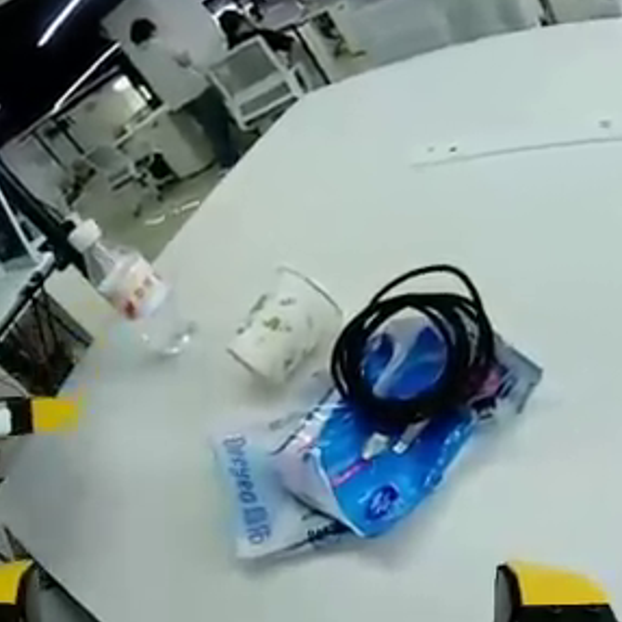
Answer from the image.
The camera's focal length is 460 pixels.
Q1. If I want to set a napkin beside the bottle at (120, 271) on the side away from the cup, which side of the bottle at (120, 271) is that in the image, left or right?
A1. Left

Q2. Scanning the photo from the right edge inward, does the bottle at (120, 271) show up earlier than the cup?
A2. No

